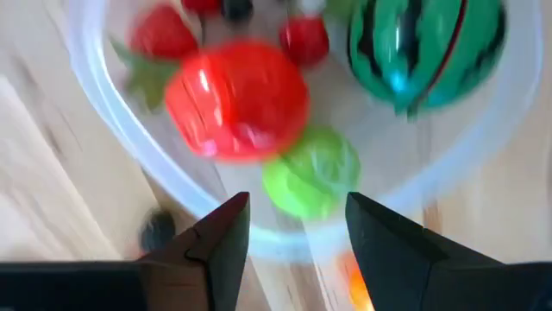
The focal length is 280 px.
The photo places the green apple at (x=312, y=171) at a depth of 14.0 centimeters.
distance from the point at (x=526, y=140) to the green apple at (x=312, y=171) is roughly 16.8 centimeters
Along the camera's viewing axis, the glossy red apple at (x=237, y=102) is 10.7 centimeters out.
